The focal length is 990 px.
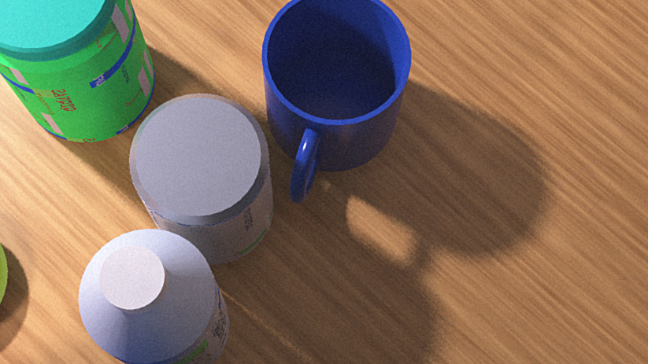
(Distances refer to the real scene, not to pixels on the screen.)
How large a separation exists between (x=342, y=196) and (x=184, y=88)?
12.7cm

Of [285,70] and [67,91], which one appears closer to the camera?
[67,91]

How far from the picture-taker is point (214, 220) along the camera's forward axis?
51.6 cm

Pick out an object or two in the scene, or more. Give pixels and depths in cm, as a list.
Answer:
- can (205, 174): 52.0 cm
- mug (333, 79): 65.1 cm
- bottle (154, 304): 46.3 cm

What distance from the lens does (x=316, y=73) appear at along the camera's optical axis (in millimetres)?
652

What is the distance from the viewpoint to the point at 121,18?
0.533 meters

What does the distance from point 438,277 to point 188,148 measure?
189 mm

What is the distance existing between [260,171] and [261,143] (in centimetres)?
1.6

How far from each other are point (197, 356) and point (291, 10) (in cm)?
20.5

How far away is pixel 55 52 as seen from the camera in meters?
0.510

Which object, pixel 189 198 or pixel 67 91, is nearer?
pixel 189 198

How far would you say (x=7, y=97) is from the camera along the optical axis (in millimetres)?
646

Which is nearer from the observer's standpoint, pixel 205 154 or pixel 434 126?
pixel 205 154

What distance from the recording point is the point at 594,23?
2.203ft

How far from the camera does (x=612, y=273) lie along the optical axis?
622 mm

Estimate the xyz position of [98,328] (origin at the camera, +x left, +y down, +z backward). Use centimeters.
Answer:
(11.1, 7.2, -48.9)

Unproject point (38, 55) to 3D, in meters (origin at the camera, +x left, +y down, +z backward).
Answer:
(0.147, -0.065, -0.509)

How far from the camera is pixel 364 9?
587 millimetres
